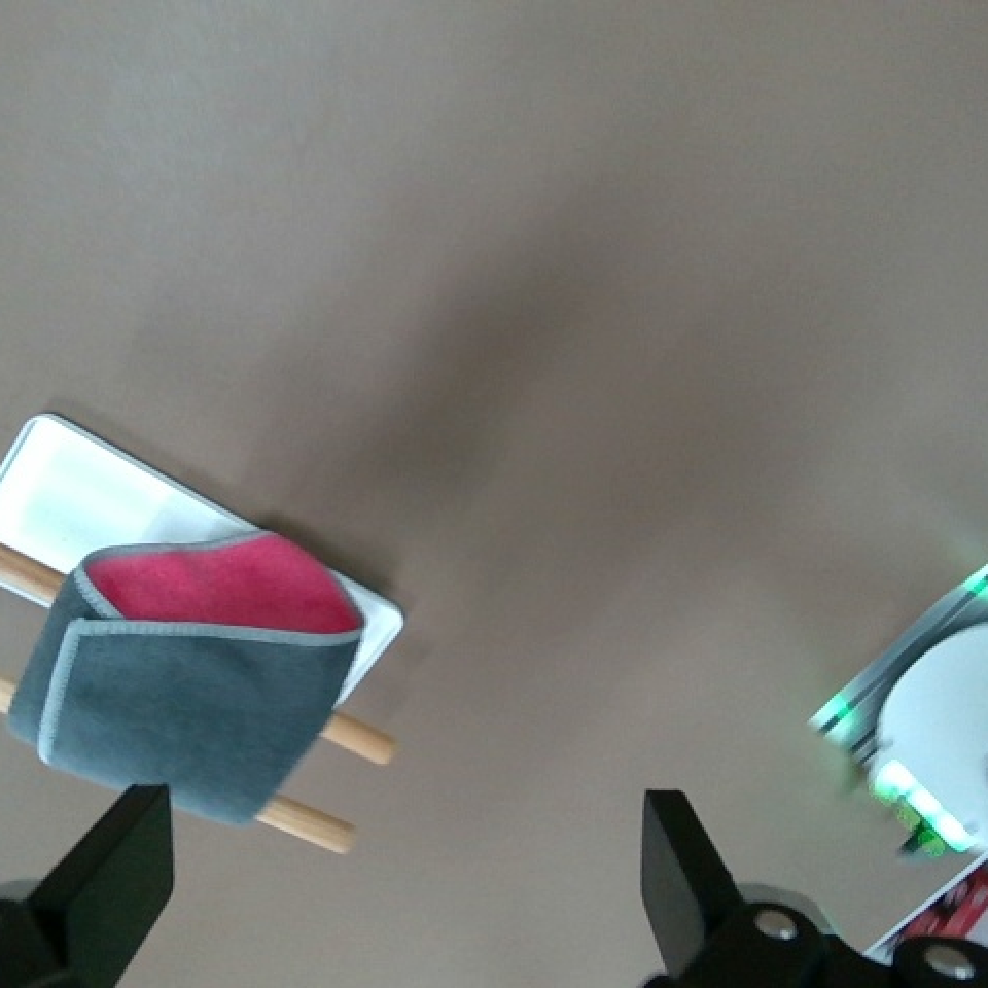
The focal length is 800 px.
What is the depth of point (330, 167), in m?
0.40
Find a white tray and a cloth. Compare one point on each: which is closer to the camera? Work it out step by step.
White tray: at (68, 495), depth ≈ 44.3 cm
Cloth: at (188, 667), depth ≈ 36.5 cm
Comparison: 36.5 < 44.3
Closer to the camera: cloth
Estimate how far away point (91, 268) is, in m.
0.40
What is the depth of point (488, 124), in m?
0.40
